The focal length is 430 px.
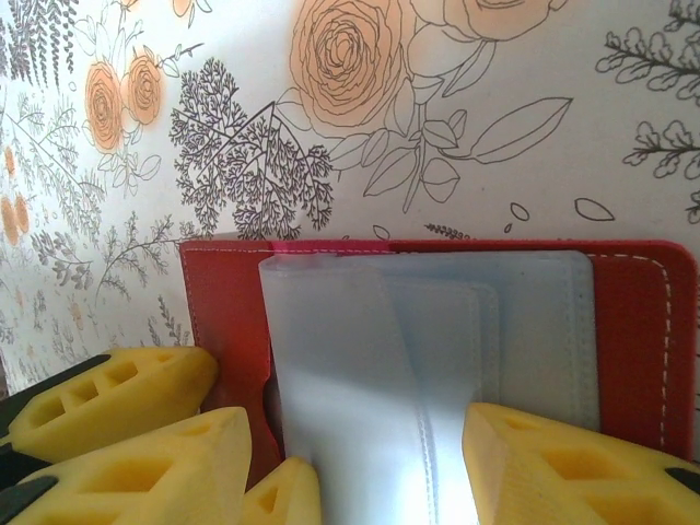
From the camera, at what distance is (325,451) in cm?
11.9

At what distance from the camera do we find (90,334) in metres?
0.261

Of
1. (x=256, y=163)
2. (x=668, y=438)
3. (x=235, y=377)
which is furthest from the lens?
(x=235, y=377)

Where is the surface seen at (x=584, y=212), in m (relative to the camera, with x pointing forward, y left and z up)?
(0.078, -0.043, 0.009)

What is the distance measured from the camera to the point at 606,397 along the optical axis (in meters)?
0.078

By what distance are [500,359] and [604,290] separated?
2.4 cm

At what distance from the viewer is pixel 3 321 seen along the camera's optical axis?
41.5cm

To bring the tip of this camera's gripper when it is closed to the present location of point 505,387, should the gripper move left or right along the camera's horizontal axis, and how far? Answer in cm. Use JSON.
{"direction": "right", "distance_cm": 3.0}

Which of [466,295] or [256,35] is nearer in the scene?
[466,295]

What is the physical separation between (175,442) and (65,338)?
28.1 centimetres

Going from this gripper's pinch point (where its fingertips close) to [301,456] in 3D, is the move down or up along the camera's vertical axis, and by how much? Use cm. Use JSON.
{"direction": "down", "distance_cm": 2.2}

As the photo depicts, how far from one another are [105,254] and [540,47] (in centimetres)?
22.3

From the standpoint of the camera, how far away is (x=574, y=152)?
7.7 cm

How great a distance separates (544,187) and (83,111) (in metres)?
0.223

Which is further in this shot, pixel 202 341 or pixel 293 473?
pixel 202 341

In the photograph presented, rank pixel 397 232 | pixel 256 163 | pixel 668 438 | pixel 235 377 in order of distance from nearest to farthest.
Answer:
1. pixel 668 438
2. pixel 397 232
3. pixel 256 163
4. pixel 235 377

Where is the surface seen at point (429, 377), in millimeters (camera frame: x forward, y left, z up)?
(97, -17, -26)

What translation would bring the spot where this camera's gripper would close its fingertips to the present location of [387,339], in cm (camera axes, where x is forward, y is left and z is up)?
(0.8, -0.7, 1.7)

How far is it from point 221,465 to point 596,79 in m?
0.094

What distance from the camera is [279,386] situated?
12.6cm

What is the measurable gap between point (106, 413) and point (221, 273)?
0.057m

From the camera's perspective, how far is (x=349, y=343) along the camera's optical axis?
0.353 feet

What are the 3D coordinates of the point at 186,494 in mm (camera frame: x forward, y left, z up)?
(60, 24, -33)

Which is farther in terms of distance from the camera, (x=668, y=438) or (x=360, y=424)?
(x=360, y=424)

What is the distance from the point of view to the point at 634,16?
0.068 meters

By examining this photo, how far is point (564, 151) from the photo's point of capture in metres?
0.078

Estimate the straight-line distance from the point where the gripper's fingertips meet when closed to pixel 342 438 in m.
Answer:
0.025
